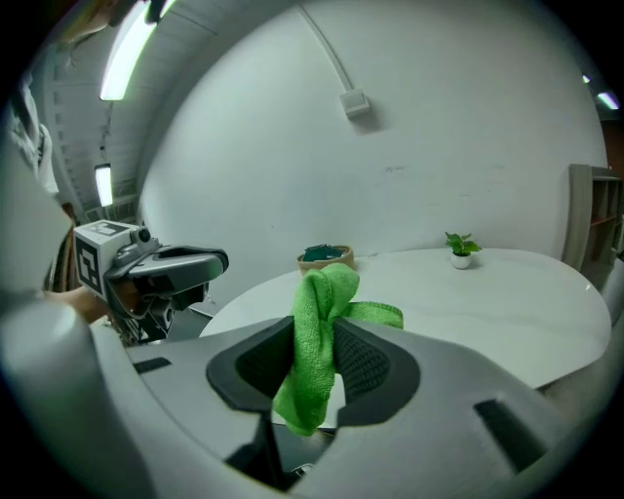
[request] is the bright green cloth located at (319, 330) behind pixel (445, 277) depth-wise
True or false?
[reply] false
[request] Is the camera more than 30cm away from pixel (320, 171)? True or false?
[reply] true
